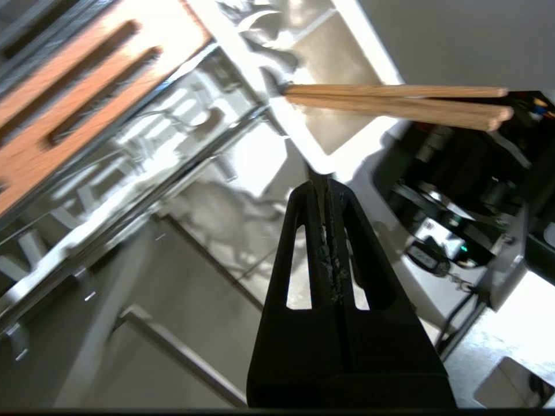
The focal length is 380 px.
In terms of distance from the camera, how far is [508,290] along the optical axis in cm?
34.0

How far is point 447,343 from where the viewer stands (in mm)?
353

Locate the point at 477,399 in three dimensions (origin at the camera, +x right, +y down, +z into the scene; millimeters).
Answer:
(195, 187, 354)

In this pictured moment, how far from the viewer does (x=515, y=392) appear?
350 mm

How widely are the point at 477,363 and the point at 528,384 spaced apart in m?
0.05

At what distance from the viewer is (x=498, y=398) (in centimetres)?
35.2

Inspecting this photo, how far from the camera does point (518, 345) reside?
1.127 feet

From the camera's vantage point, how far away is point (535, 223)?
1.128 ft

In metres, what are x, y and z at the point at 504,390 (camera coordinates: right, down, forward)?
(0.220, 0.177, 0.351)

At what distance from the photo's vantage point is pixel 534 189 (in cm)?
36.9

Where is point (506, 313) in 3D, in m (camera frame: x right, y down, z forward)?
(0.214, 0.099, 0.342)

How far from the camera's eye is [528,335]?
34.1cm

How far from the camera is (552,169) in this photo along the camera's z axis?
0.36 m
